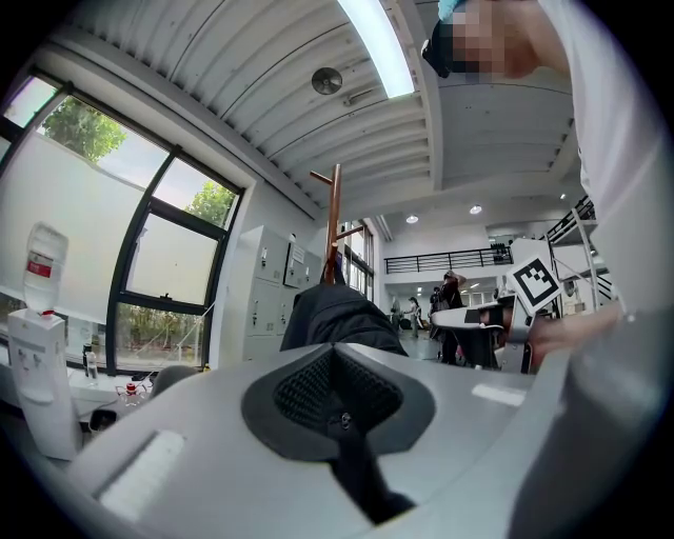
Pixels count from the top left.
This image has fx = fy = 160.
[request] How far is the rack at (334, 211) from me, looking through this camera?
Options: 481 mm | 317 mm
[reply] 481 mm
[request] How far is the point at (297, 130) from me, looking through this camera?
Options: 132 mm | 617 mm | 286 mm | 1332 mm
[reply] 1332 mm
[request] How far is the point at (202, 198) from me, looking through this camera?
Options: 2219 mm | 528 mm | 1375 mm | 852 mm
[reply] 1375 mm
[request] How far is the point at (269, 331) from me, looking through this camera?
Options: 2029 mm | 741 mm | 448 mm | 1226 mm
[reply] 1226 mm
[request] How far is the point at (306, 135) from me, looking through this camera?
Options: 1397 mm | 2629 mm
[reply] 1397 mm
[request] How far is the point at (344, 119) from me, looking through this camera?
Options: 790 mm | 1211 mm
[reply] 1211 mm
